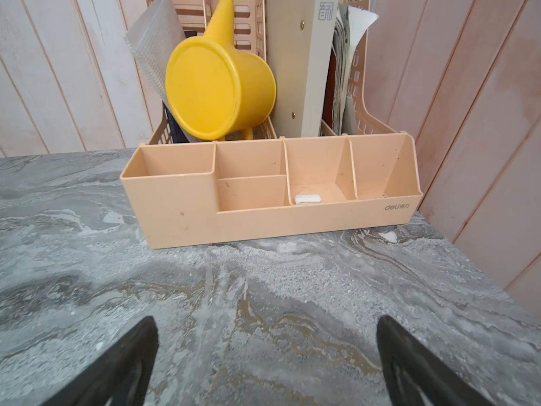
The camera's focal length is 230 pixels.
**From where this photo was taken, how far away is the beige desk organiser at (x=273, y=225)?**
0.270m.

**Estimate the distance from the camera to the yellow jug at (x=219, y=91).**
0.243m.

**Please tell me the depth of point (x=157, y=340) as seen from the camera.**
0.095m.

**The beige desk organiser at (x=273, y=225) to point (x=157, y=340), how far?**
0.184m.

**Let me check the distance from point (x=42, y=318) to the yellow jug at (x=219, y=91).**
0.263m.

